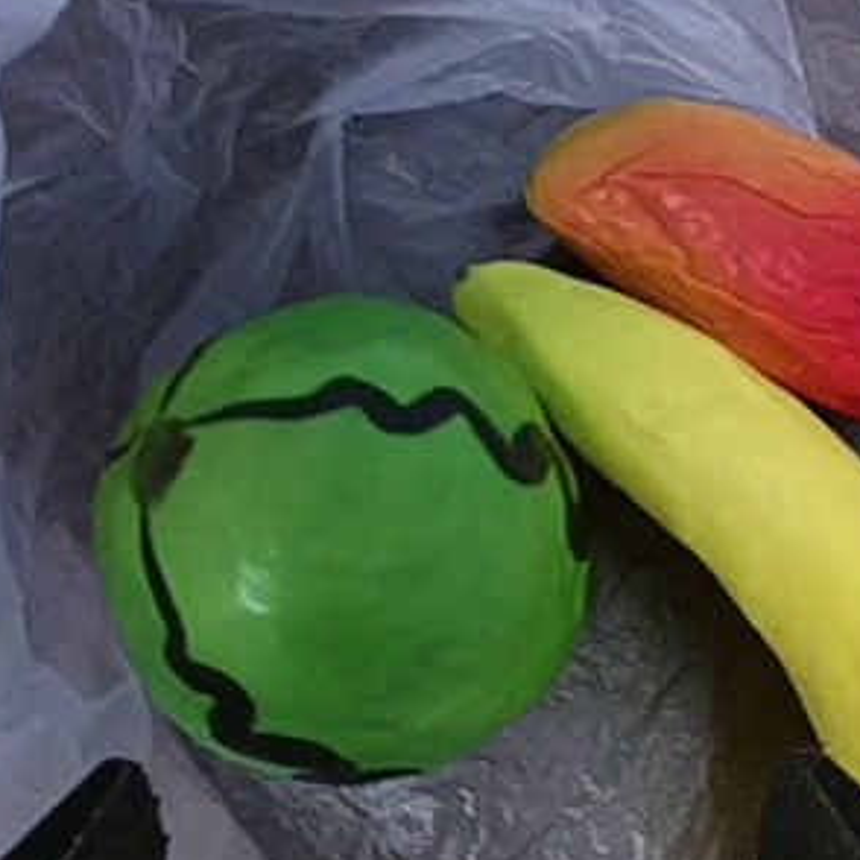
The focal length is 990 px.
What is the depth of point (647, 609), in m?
0.201
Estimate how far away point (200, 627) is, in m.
0.124
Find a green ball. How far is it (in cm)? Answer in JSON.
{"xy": [349, 571], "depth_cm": 12.4}
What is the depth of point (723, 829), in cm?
18.7
